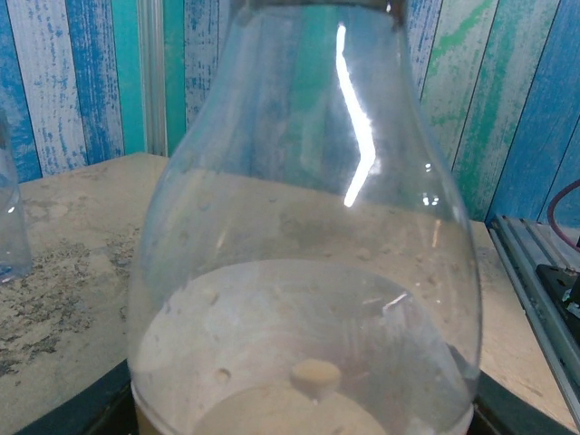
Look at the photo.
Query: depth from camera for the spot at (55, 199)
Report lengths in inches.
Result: approximately 19.8 inches
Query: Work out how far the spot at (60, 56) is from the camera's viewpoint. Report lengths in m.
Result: approximately 0.582 meters
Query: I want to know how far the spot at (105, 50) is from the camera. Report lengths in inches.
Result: approximately 26.1 inches
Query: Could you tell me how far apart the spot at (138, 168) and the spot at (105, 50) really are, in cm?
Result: approximately 22.9 centimeters
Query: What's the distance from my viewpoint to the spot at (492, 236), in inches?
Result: approximately 22.7 inches
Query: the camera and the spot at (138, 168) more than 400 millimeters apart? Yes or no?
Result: yes
